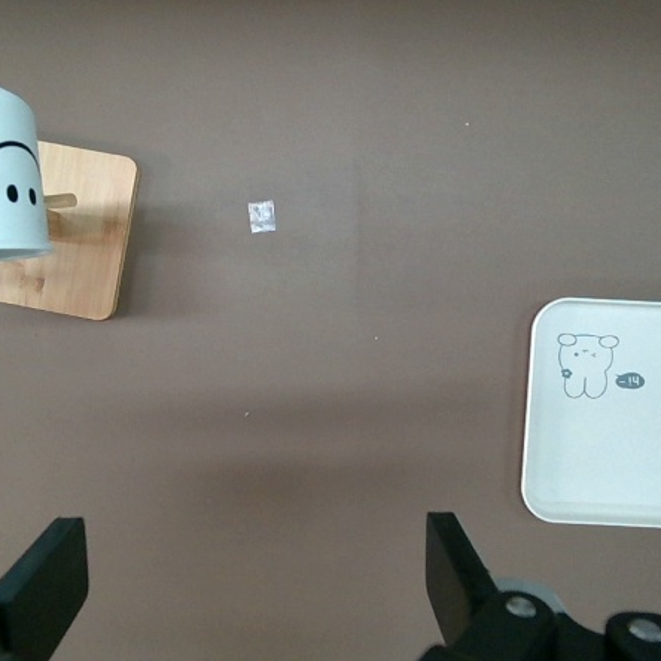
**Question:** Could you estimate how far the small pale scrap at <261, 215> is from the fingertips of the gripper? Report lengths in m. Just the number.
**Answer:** 0.424

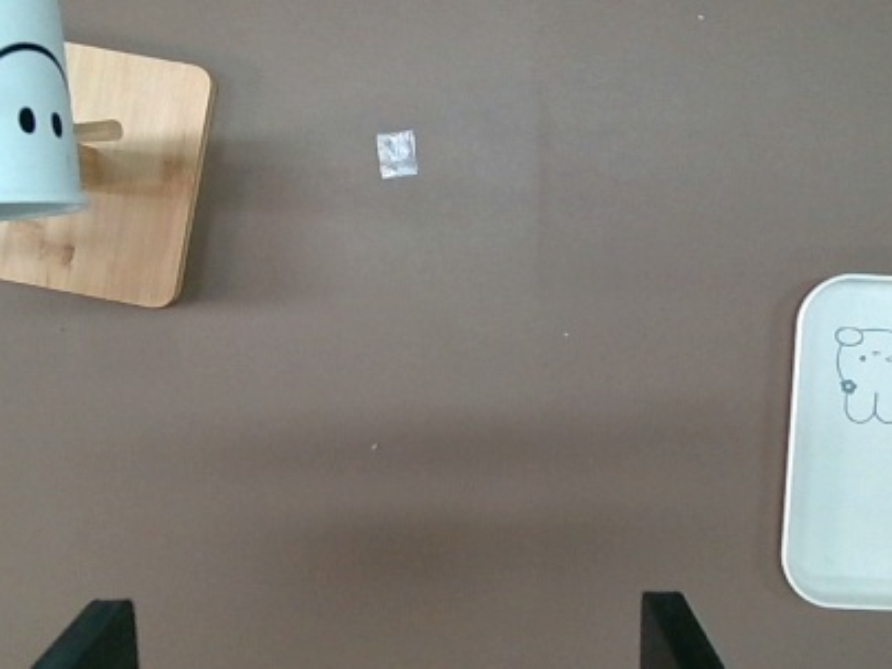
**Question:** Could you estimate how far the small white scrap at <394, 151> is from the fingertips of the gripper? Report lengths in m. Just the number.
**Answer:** 0.425

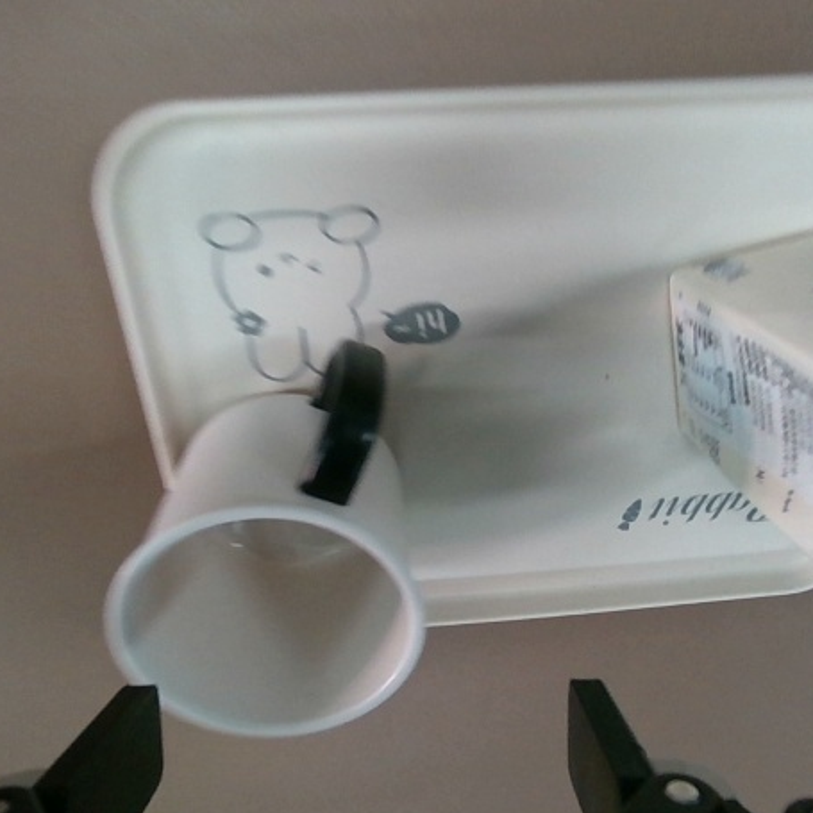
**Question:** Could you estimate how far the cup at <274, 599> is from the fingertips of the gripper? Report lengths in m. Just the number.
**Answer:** 0.124

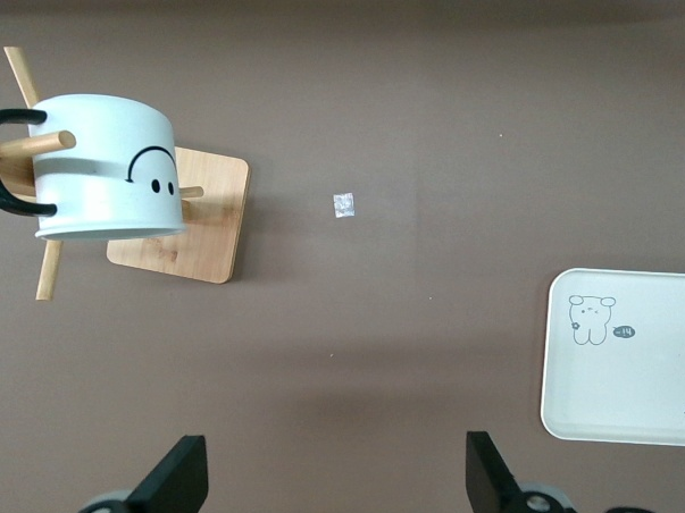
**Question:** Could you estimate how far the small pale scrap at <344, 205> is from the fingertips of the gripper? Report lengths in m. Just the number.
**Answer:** 0.423

